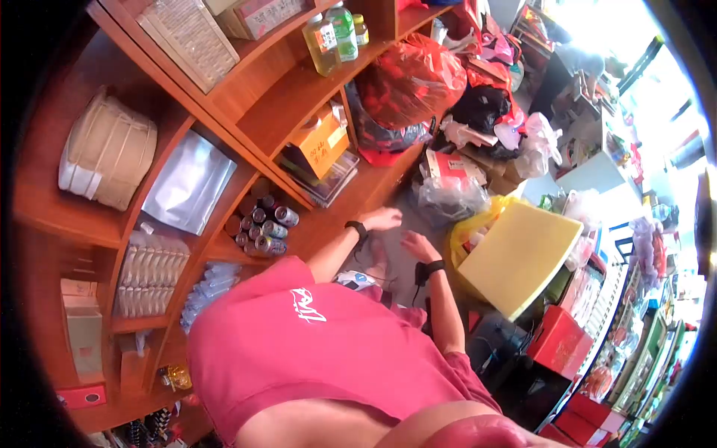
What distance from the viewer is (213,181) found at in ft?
1.648

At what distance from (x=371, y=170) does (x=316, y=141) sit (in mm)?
323

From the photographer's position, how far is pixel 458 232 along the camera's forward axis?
1154mm

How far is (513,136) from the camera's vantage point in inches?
43.89

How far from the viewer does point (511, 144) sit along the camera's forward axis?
1112mm

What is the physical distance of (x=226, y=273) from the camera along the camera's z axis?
2.634ft

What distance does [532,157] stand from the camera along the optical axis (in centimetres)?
108.9

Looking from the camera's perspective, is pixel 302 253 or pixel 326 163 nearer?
pixel 326 163

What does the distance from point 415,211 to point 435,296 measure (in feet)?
3.700

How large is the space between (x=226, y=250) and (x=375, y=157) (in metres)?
0.732

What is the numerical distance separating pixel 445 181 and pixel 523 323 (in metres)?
0.860

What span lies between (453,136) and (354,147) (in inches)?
25.46

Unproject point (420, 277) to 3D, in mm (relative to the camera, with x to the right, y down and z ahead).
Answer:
(167, 154, 650)

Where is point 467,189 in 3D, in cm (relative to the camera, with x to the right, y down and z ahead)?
(53.9, -18.4, 110.1)

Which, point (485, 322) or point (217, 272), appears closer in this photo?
point (485, 322)

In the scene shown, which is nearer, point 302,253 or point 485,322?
point 485,322

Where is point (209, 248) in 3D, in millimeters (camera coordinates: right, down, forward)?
(-614, 94, 760)

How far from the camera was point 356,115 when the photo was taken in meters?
0.774

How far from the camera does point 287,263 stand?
42.6cm

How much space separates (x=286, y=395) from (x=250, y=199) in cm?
84.1

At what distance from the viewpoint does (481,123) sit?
1530mm
